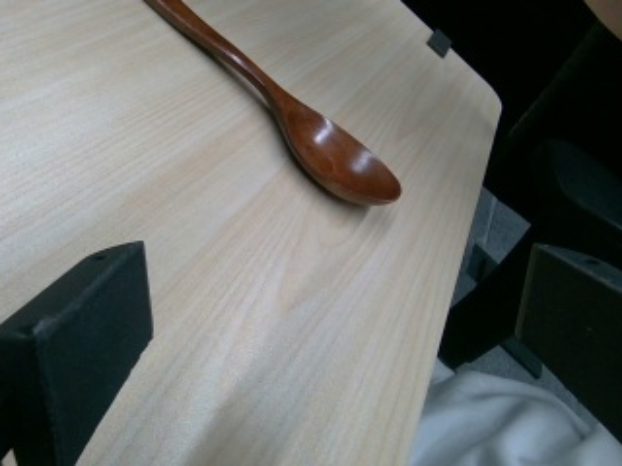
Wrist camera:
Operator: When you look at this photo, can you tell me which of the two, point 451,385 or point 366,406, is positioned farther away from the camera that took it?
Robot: Point 451,385
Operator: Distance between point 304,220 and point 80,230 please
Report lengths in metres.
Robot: Approx. 0.088 m
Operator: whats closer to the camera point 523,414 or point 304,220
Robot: Point 304,220
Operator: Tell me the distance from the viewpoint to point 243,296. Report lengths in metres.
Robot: Approx. 0.148 m
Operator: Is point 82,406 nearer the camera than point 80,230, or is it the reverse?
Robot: Point 82,406
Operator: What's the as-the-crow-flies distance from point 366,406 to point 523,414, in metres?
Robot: Approx. 0.156 m
